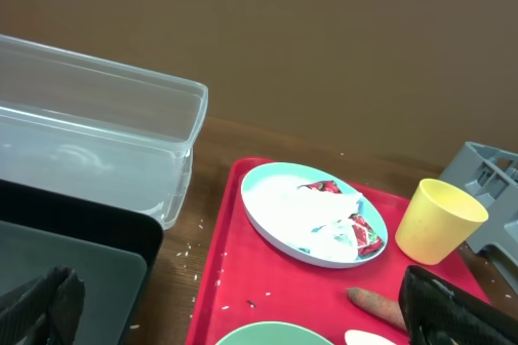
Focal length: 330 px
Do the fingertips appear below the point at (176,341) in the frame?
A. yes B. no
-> B.
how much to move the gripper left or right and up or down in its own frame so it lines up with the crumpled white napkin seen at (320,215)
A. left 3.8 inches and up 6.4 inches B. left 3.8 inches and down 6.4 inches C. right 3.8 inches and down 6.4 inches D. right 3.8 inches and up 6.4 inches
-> C.
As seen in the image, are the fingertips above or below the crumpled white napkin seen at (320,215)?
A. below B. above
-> A.
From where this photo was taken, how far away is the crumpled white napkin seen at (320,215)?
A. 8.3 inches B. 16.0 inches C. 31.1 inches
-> B.
